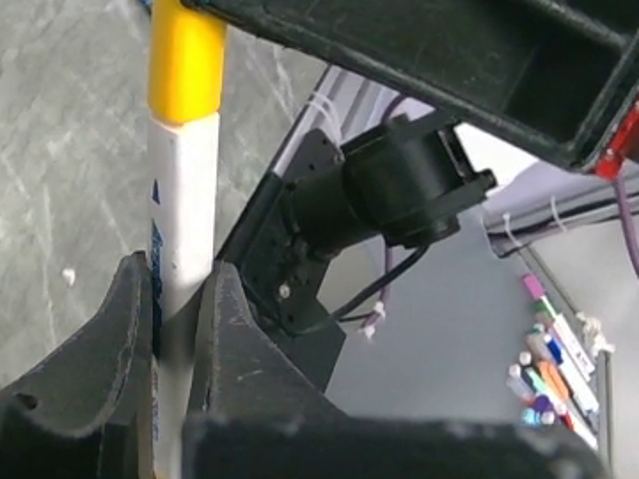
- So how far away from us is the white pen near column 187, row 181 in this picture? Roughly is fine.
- 119 mm
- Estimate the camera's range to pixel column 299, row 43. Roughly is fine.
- 108 mm
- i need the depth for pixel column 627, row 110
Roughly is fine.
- 130 mm
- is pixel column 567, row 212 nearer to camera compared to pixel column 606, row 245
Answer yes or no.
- yes
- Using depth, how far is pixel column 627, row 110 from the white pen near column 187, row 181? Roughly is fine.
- 79 mm
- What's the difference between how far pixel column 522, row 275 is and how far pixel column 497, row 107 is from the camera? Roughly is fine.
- 744 mm
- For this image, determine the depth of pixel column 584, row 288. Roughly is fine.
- 1005 mm
